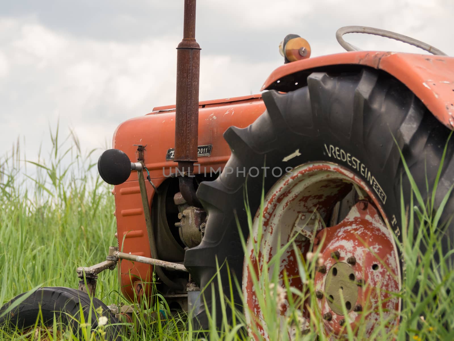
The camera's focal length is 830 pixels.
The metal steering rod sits 3.04 metres from the camera.
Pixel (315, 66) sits 2.34 metres from the camera.
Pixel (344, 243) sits 2.25 metres from the camera.
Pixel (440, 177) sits 2.02 metres from the camera.
